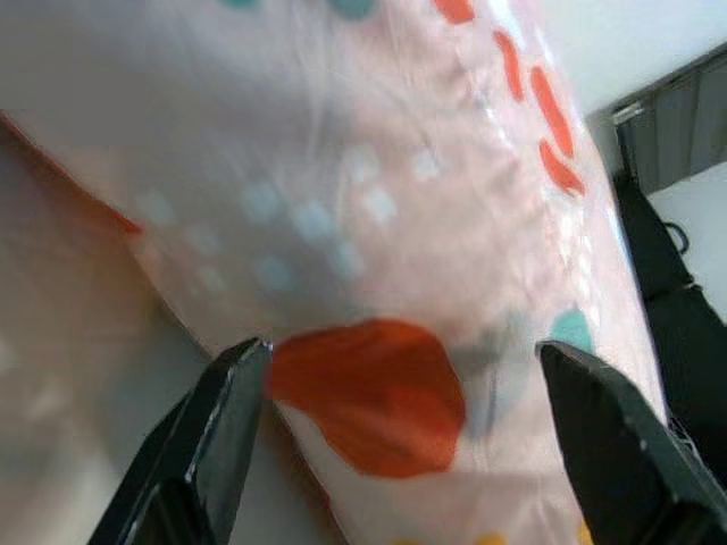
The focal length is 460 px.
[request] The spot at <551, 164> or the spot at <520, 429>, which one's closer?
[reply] Going with the spot at <520, 429>.
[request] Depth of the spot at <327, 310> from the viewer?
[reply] It's about 4.9 inches away.
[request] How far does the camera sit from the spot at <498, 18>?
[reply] Its depth is about 5.5 inches.
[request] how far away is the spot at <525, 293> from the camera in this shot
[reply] Depth: 5.1 inches.
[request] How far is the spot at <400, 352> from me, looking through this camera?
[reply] The depth is 4.9 inches.
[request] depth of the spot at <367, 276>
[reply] The spot at <367, 276> sits about 4.7 inches away.
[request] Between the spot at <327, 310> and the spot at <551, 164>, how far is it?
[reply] That's roughly 3.4 inches.
